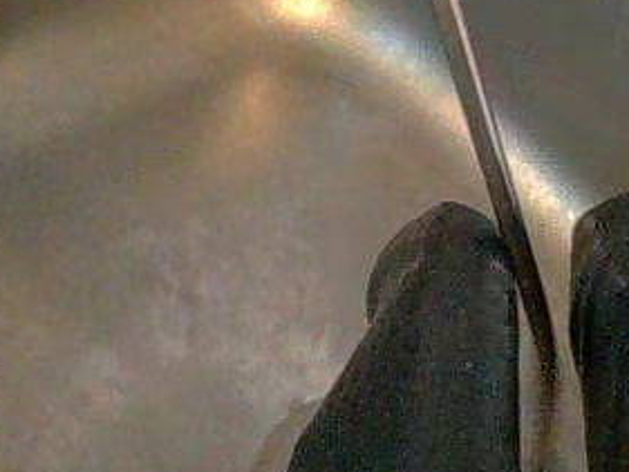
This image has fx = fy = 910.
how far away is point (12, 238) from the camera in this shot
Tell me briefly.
Measured from the camera, point (12, 238) is 10.5 inches away.
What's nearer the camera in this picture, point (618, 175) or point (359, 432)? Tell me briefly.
Of point (618, 175) and point (359, 432), the one in front from the camera's view is point (359, 432).
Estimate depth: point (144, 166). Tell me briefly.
The distance from the camera to point (144, 166) is 11.6 inches.
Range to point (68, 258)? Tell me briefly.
The range from the camera to point (68, 258) is 10.7 inches.
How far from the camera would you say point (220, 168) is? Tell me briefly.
The z-distance from the camera to point (220, 168) is 12.1 inches.
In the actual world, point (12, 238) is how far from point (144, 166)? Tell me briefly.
Point (12, 238) and point (144, 166) are 1.8 inches apart.
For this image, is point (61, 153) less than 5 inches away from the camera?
no
